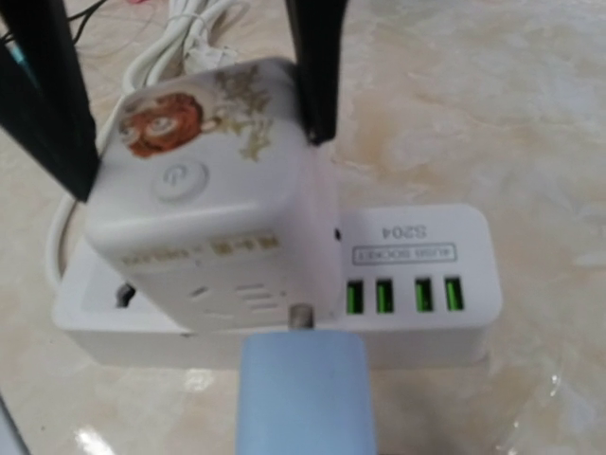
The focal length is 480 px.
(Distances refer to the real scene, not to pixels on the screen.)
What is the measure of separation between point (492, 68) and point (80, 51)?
0.314m

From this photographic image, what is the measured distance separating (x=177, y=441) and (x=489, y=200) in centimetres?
16.0

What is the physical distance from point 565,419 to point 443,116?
15.7cm

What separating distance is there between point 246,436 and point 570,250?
6.19 inches

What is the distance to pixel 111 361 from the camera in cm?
18.1

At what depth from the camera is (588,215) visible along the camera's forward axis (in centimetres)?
18.9

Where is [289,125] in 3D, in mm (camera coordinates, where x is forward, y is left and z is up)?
(112, 2, 24)

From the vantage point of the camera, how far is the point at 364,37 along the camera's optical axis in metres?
0.301

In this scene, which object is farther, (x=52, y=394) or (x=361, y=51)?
(x=361, y=51)

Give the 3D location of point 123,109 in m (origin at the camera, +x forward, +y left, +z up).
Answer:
(0.129, 0.049, 0.033)

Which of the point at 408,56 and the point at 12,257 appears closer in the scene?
the point at 12,257

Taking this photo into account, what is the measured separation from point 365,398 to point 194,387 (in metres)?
0.102

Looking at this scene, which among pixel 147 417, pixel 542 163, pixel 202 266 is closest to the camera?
pixel 202 266

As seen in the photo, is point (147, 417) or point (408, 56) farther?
point (408, 56)

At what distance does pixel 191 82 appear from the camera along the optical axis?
0.128m

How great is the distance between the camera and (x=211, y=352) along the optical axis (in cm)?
16.3

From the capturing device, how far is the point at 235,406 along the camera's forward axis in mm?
166

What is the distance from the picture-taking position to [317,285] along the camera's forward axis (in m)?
0.126

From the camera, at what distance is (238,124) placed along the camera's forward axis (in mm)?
113

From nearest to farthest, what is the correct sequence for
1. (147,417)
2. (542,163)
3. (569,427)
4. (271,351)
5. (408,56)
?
(271,351) < (569,427) < (147,417) < (542,163) < (408,56)

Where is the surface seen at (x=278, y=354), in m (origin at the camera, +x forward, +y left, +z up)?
(0.091, 0.004, -0.024)

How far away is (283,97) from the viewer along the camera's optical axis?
4.59 inches

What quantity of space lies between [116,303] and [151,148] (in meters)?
0.073
